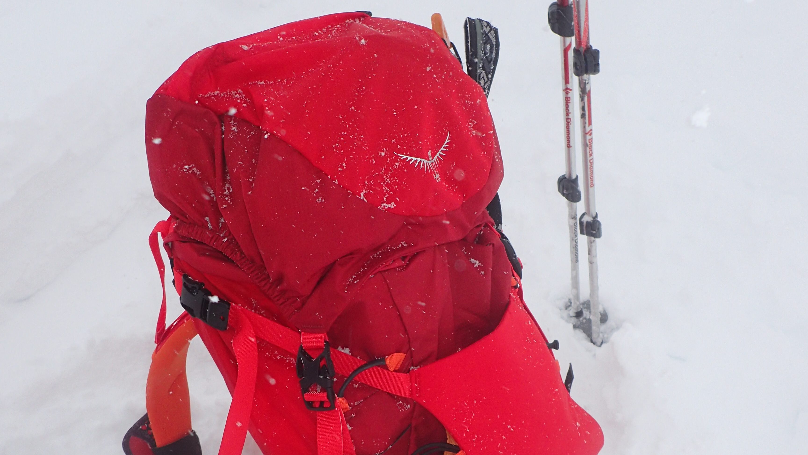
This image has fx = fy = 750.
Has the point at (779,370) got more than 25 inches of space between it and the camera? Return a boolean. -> True
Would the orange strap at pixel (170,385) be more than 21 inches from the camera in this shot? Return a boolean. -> True
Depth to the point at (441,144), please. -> It's roughly 26.0 inches from the lens.
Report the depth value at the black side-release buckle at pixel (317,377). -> That's 24.8 inches.
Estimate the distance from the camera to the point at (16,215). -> It's about 42.1 inches away.
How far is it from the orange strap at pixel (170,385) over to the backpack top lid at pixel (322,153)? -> Roughly 13.0 inches in a straight line.
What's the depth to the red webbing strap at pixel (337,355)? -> About 25.7 inches.
